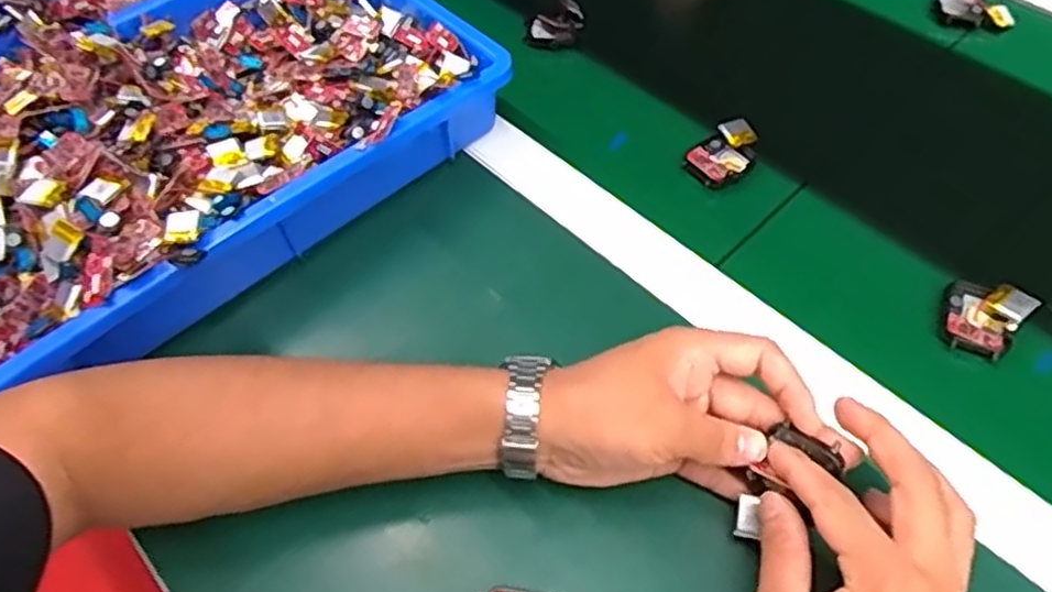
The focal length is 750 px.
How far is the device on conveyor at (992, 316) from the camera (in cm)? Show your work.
Endpoints: (943, 305), (1042, 305)
Real size ≈ 5.8 cm
Size in the image = 1042 - 943 = 99 px
Depth = focal length × real size / size in the image = 750 × 5.8 / 99 = 43.9 cm
